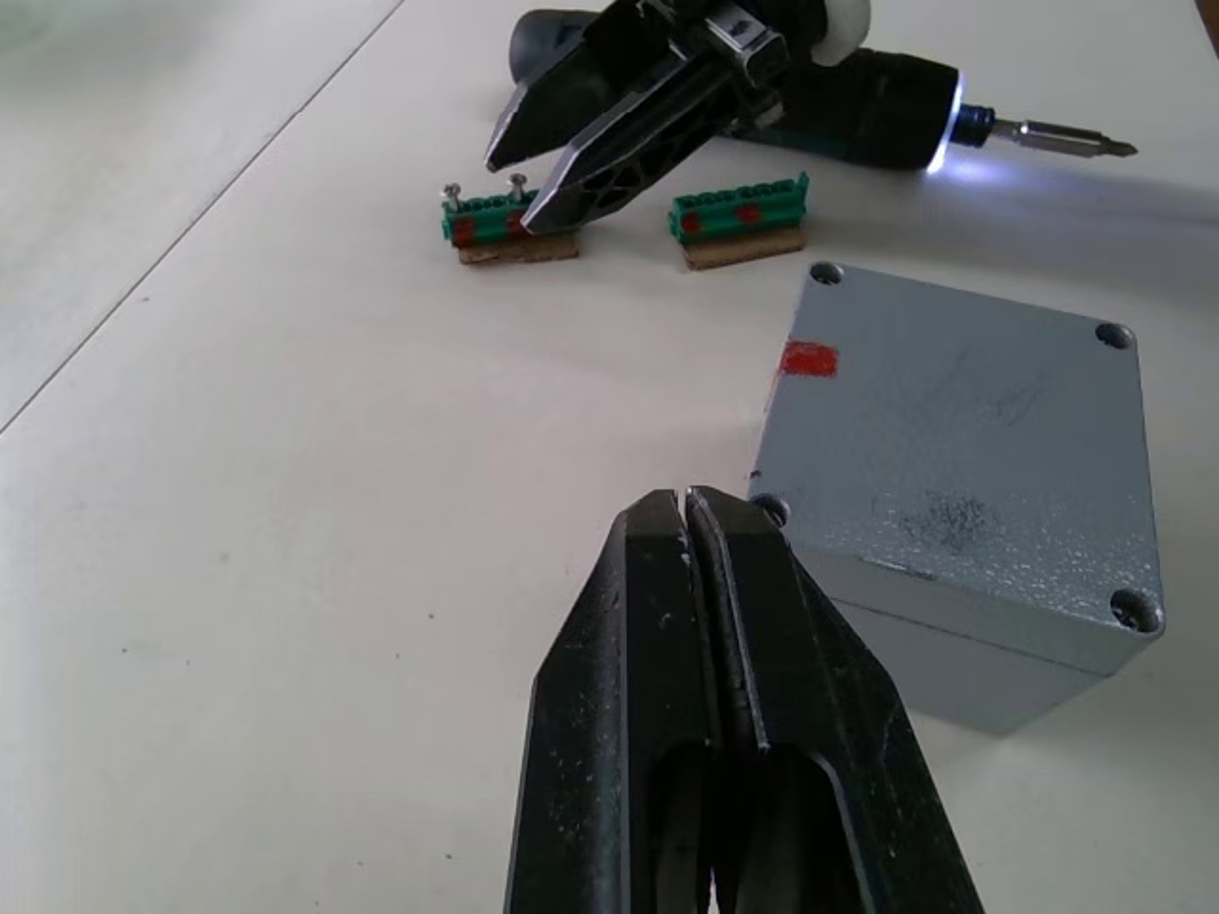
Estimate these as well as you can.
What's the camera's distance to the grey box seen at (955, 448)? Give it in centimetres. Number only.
14
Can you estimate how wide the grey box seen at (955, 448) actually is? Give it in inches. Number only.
3
